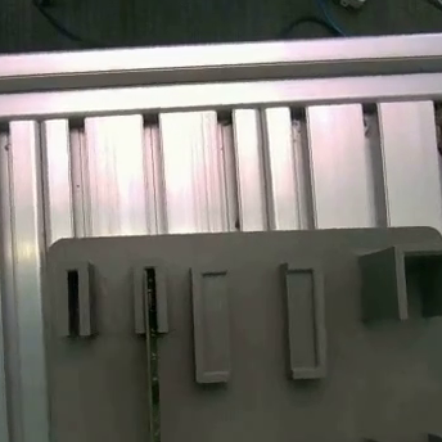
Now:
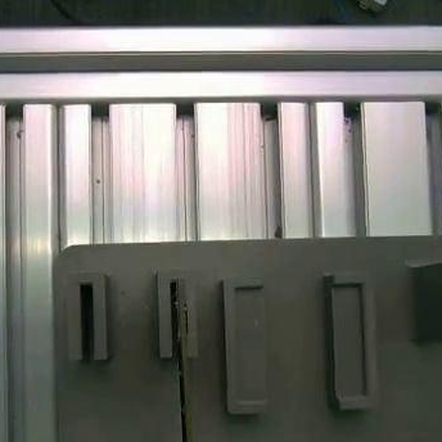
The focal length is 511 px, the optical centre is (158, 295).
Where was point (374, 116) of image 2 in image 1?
[317, 118]
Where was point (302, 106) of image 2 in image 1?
[253, 111]
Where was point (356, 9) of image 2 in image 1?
[336, 6]
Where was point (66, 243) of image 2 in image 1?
[51, 241]
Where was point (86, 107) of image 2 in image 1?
[64, 121]
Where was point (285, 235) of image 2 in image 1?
[243, 228]
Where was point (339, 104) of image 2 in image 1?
[286, 109]
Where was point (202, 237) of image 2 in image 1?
[170, 230]
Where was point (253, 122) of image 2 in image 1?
[211, 128]
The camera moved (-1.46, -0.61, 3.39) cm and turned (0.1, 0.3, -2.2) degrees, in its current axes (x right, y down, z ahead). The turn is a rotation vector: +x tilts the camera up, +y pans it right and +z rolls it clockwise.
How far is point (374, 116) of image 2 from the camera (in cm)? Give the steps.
Same point in image 1: (317, 118)
Lens distortion: small
Corrected for the turn = (317, 118) rotated by (-0.1, -0.3, 2.2) degrees = (321, 125)
Shift in x = 321 - 374 = -53 px
Pixels from centre = 321 - 158 = 163 px
Depth = (focal length * move right - pixels from centre * move ahead) / shift = (511 * (-1.46) - 163 * 3.39) / (-53) = (-746.06 - 552.57) / (-53) = -1298.63 / (-53) = 24.5 cm
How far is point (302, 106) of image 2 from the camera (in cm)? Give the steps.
Same point in image 1: (253, 111)
Lens distortion: small
Corrected for the turn = (253, 111) rotated by (-0.1, -0.3, 2.2) degrees = (257, 116)
Shift in x = 257 - 302 = -45 px
Pixels from centre = 257 - 158 = 99 px
Depth = (focal length * move right - pixels from centre * move ahead) / shift = (511 * (-1.46) - 99 * 3.39) / (-45) = (-746.06 - 335.61) / (-45) = -1081.67 / (-45) = 24.0 cm
